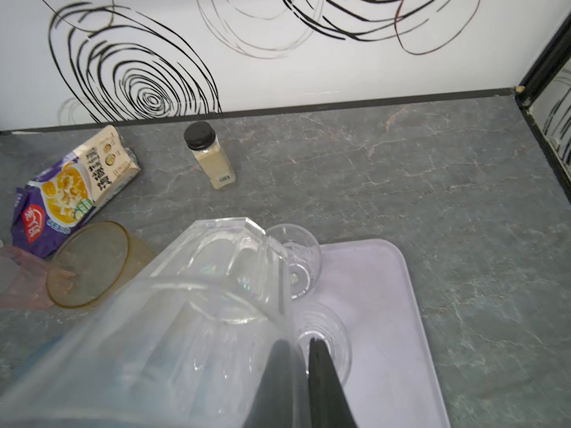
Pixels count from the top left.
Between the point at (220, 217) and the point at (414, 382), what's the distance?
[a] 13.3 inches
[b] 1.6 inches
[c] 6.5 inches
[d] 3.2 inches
[a] 13.3 inches

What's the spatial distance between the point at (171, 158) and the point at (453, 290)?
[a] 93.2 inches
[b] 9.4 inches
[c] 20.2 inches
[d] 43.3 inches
[c] 20.2 inches

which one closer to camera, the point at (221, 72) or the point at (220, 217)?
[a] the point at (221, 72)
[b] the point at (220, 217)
[b] the point at (220, 217)

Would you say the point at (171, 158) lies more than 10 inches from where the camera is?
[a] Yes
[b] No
[a] Yes

